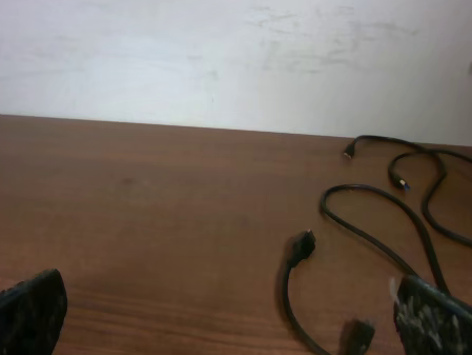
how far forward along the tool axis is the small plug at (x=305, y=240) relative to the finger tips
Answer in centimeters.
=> approximately 22.1 cm
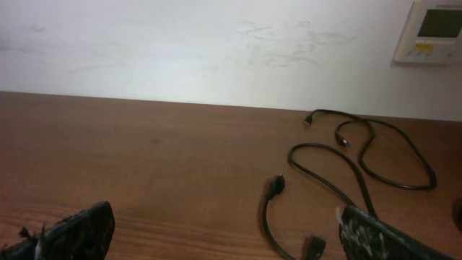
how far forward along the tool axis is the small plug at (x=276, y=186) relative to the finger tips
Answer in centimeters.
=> approximately 21.8 cm
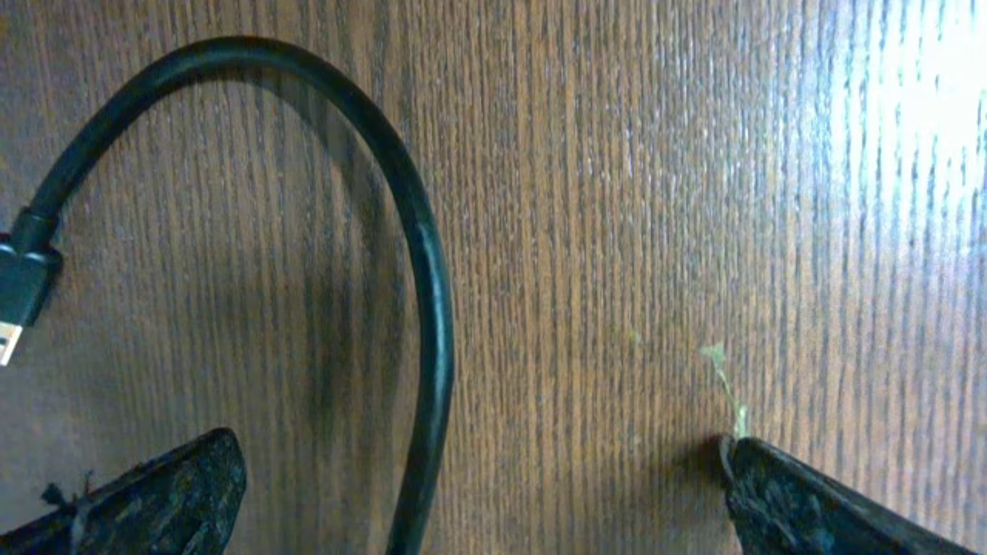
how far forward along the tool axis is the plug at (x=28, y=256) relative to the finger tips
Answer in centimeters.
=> approximately 4.3 cm
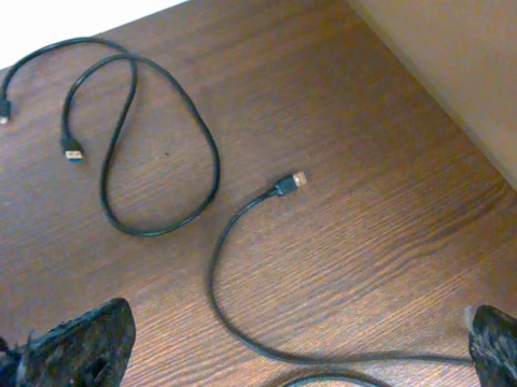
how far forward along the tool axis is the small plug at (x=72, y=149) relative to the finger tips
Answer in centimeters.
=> approximately 26.5 cm
